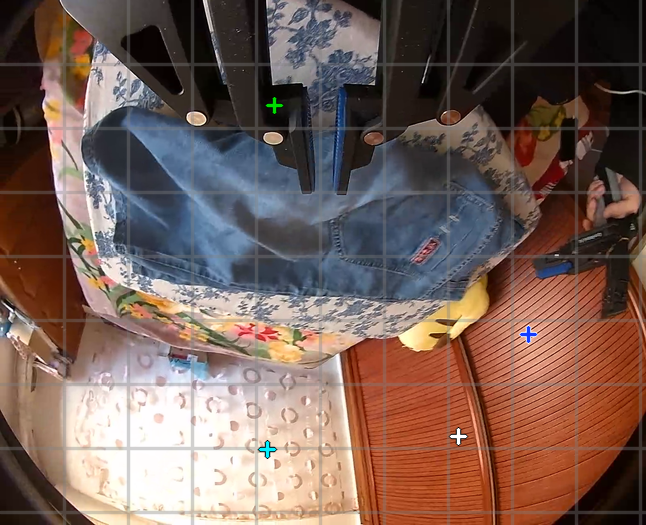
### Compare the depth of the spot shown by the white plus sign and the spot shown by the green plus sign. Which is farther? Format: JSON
{"estimate": "spot shown by the white plus sign"}

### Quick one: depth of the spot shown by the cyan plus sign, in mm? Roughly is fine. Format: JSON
{"estimate_mm": 1506}

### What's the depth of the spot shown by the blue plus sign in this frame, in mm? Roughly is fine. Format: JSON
{"estimate_mm": 582}

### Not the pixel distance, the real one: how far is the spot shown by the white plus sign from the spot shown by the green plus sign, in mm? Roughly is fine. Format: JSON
{"estimate_mm": 1095}

